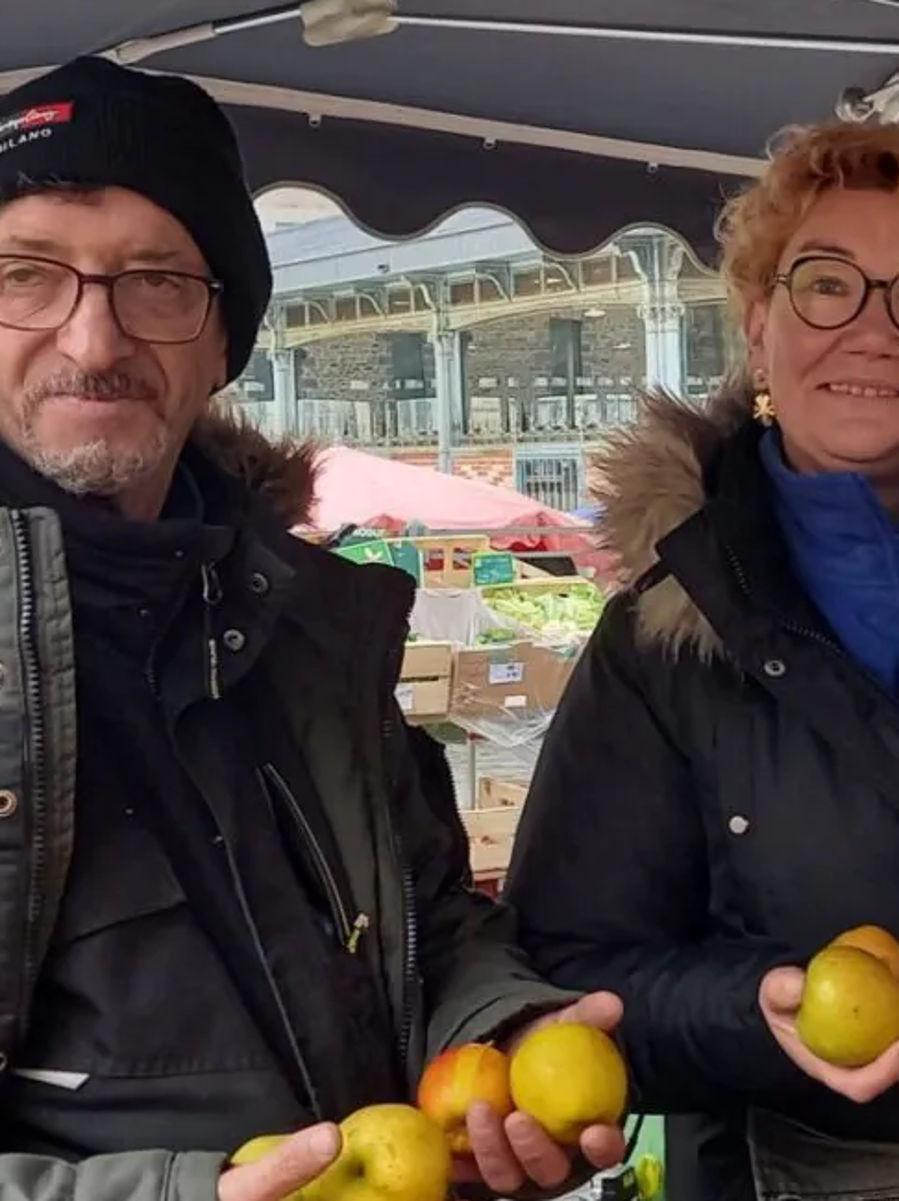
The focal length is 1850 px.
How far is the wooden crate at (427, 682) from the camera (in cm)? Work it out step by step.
Edge pixels: (426, 641), (426, 723)
True span ≈ 31.4 cm
Span in the image = 723 − 641 = 82 px
Distance = focal length × true span ÷ span in the image = 1850 × 31.4 ÷ 82 = 708.4 cm
